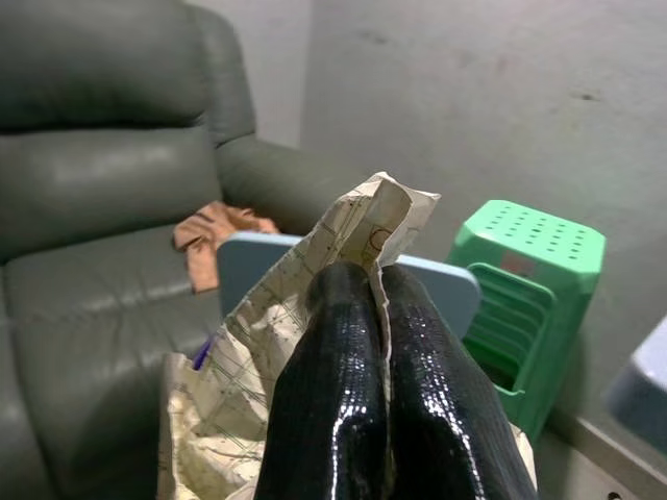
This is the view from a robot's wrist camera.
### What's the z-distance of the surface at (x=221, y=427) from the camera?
112 mm

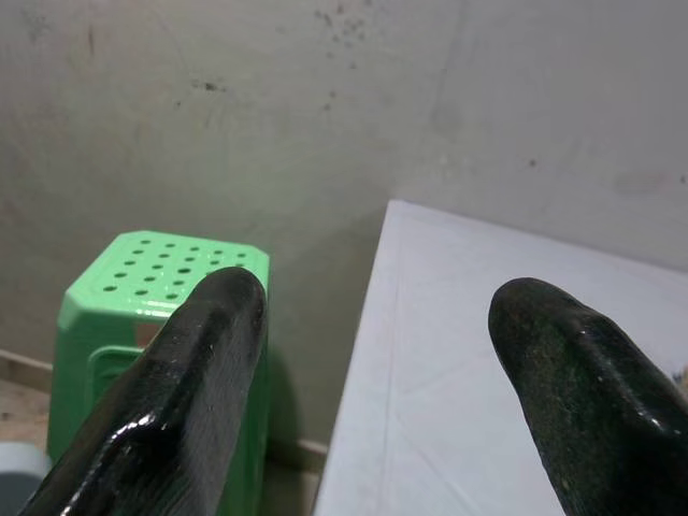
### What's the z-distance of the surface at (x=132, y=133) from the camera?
823 mm

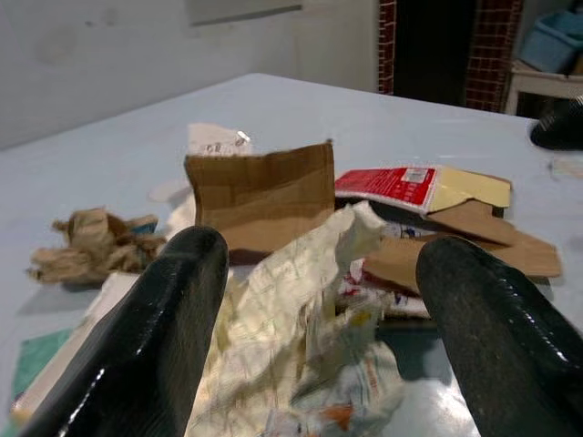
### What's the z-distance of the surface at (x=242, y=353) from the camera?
167 mm

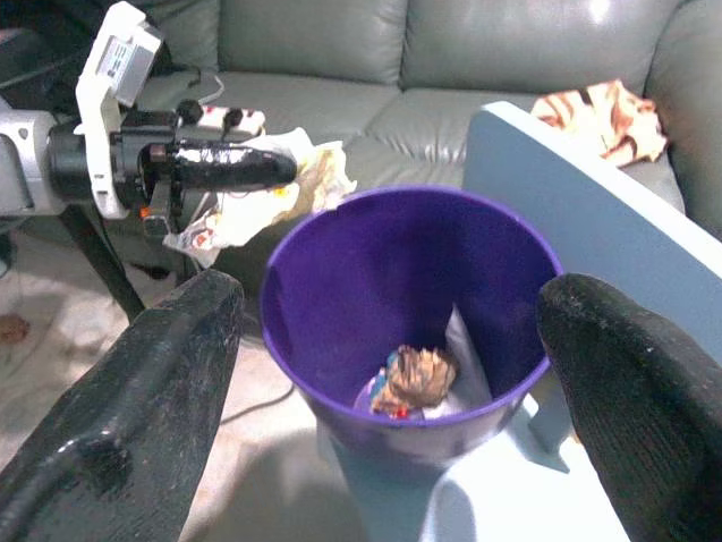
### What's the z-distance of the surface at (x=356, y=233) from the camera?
535 mm

